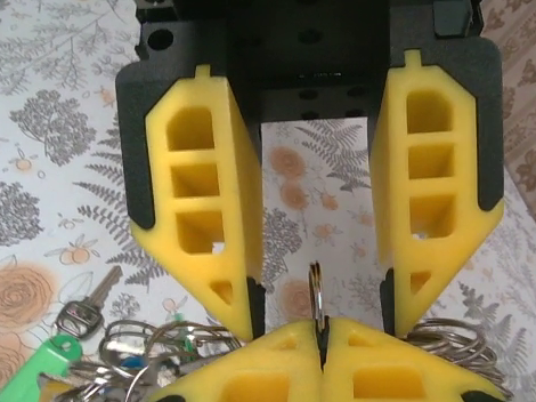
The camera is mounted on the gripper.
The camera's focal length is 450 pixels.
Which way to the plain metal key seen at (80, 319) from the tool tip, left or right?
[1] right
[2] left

2

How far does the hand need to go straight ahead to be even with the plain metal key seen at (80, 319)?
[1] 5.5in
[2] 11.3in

1

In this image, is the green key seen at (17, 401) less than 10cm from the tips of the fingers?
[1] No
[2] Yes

1

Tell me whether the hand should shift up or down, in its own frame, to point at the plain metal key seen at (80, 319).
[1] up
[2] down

2

